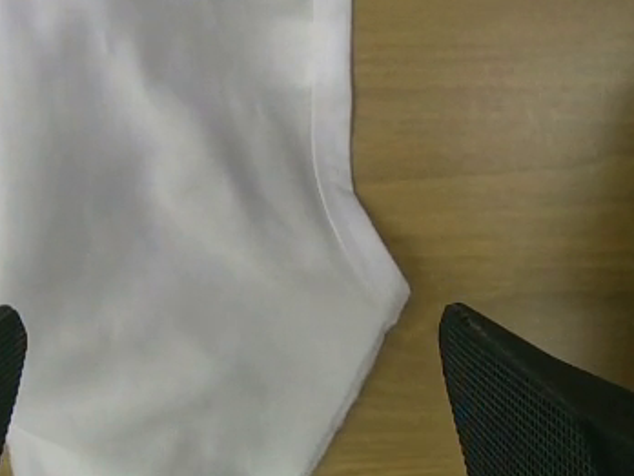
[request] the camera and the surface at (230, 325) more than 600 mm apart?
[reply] Nope.
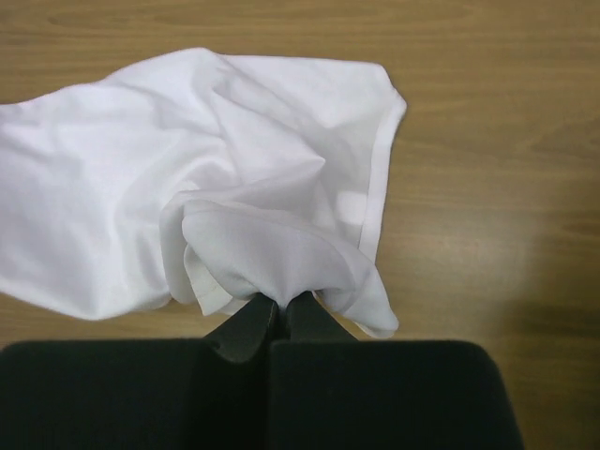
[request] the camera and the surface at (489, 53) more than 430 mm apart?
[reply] Nope.
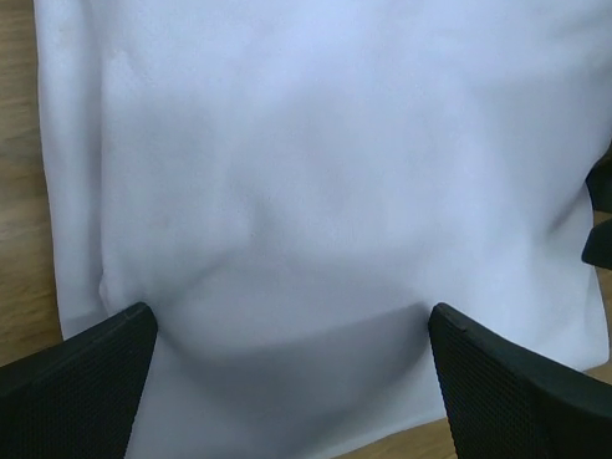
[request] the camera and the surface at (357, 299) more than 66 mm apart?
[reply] Yep.
